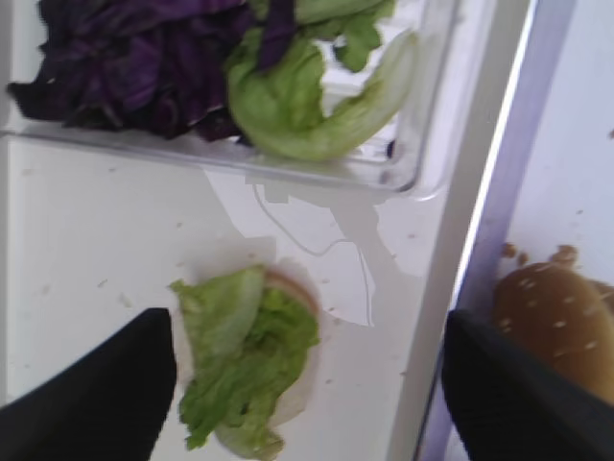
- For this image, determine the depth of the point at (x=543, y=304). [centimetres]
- 19.2 centimetres
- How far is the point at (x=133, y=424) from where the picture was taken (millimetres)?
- 96 millimetres
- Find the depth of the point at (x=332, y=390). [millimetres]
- 276 millimetres
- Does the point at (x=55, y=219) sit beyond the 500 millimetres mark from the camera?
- no
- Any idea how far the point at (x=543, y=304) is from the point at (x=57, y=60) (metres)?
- 0.241 metres
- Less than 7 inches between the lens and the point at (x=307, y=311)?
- no
